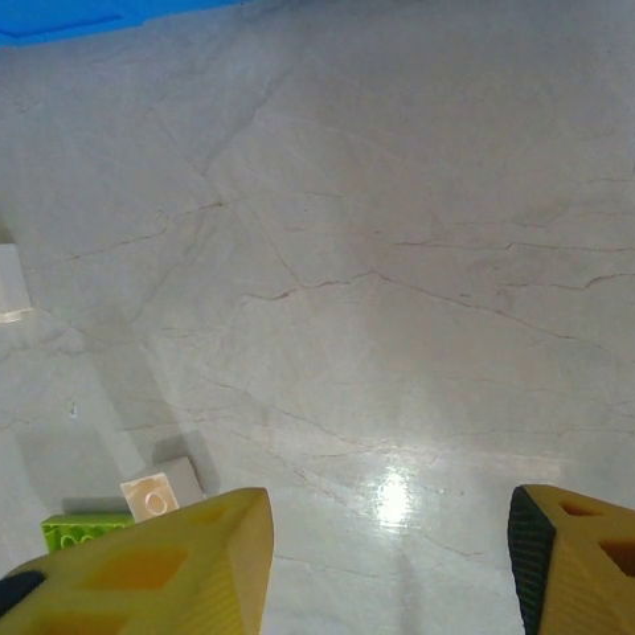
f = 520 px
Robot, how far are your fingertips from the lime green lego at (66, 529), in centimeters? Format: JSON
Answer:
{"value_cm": 30.1}
